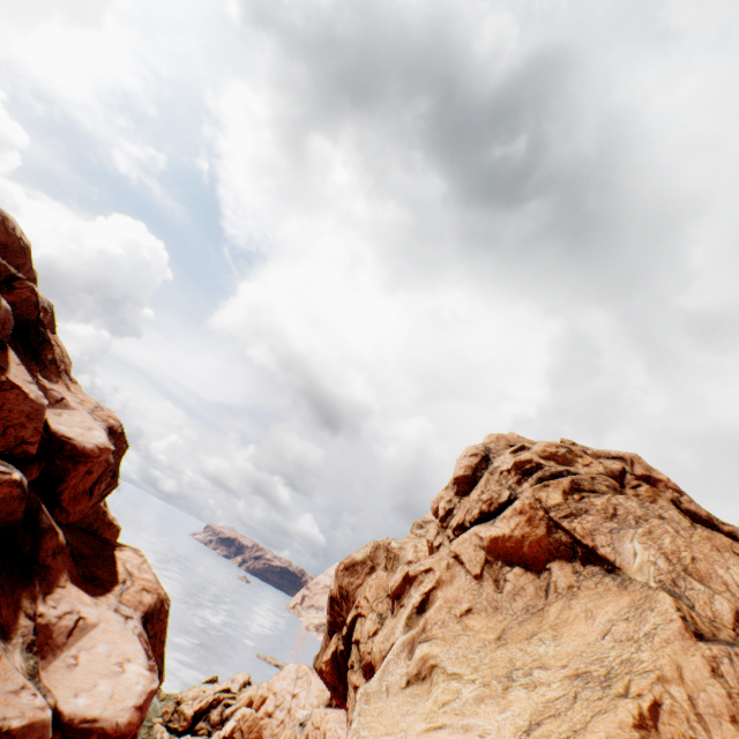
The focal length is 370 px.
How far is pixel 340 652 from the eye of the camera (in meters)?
23.9

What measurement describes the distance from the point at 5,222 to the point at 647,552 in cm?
4803

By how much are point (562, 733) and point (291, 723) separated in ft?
125

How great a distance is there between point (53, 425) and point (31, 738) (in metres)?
17.1

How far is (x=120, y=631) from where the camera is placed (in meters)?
20.4

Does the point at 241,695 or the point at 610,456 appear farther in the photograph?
the point at 241,695

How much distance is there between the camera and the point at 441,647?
16234 millimetres

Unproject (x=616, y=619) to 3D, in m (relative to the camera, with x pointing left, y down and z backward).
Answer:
(-10.56, 10.71, -15.83)

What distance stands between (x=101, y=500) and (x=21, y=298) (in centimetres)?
1744

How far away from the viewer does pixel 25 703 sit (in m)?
13.2

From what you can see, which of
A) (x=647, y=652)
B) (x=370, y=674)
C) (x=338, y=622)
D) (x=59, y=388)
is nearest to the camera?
(x=647, y=652)

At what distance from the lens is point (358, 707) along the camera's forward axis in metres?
14.6

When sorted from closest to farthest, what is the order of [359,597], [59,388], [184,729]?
[359,597] < [59,388] < [184,729]

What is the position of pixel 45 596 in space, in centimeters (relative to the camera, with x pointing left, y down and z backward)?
(1618, 1133, -1845)

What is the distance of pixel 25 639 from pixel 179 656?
59.3m

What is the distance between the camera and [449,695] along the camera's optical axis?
14109 millimetres

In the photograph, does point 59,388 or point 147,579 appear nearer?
point 147,579

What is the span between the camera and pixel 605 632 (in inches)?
608

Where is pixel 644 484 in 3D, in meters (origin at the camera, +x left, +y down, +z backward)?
(-20.46, 8.54, -27.45)

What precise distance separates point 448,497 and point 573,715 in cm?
1474

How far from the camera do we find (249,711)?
38656 millimetres

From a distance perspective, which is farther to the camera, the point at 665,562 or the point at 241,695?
the point at 241,695

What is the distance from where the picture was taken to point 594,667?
14078 mm
